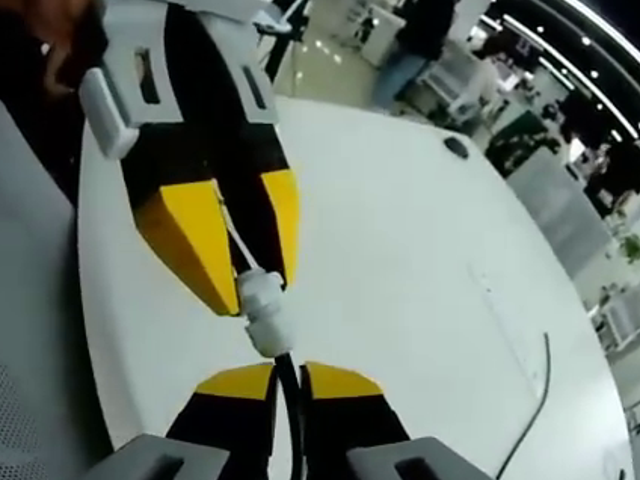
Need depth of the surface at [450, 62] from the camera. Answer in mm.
Approximately 2342 millimetres
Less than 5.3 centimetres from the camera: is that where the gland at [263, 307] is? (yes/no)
No
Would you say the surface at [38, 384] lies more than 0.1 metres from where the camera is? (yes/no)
Yes
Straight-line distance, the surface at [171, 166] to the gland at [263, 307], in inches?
Approximately 2.3 inches
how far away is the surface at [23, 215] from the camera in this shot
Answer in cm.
Approximately 19.1 centimetres
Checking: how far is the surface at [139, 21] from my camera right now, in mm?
Approximately 82 millimetres
